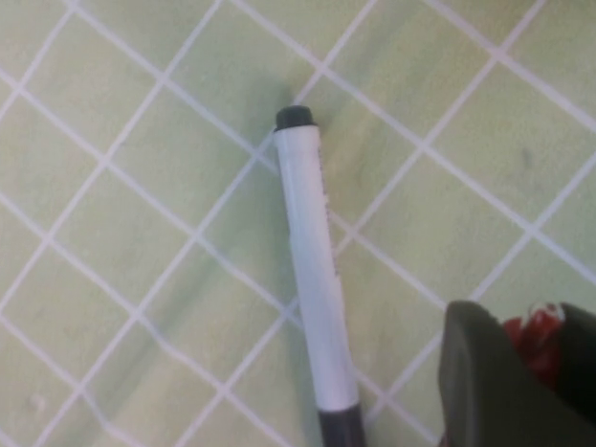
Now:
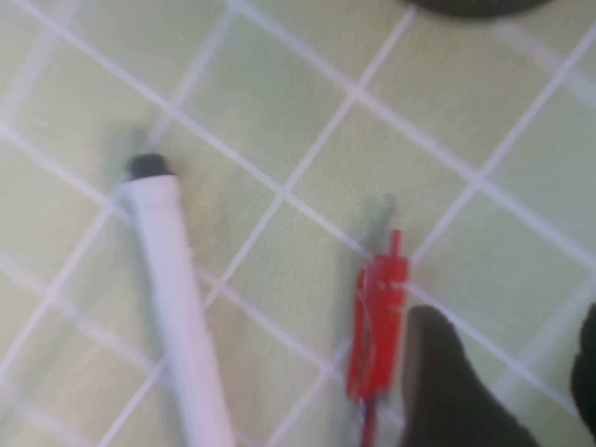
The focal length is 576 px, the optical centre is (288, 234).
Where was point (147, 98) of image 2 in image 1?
[301, 55]
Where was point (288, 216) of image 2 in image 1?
[425, 169]
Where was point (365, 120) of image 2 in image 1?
[507, 79]
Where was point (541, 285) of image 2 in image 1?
out of view
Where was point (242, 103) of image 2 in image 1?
[389, 62]
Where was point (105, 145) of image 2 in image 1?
[258, 98]
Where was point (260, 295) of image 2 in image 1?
[392, 243]
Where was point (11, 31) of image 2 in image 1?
out of view
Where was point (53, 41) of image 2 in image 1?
[218, 2]
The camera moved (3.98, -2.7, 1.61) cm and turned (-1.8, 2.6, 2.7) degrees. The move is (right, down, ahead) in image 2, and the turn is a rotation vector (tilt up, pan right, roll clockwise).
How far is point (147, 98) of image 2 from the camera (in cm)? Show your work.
Same point in image 1: (301, 55)
Lens distortion: small
With the camera's turn undone = (301, 55) rotated by (1.8, -2.6, -2.7) degrees = (266, 35)
Parallax in x = 266 − 147 = 119 px
Pixels from centre = 266 − 288 = -22 px
Depth = (focal length × move right − pixels from centre × move ahead) / parallax = (576 × 3.98 − (-22) × 1.61) / 119 = (2292.48 − (-35.42)) / 119 = 2327.9 / 119 = 19.6 cm
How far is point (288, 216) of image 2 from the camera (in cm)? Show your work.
Same point in image 1: (425, 169)
Lens distortion: small
With the camera's turn undone = (425, 169) rotated by (1.8, -2.6, -2.7) degrees = (395, 146)
Parallax in x = 395 − 288 = 107 px
Pixels from centre = 395 − 288 = 107 px
Depth = (focal length × move right − pixels from centre × move ahead) / parallax = (576 × 3.98 − 107 × 1.61) / 107 = (2292.48 − 172.27) / 107 = 2120.21 / 107 = 19.8 cm
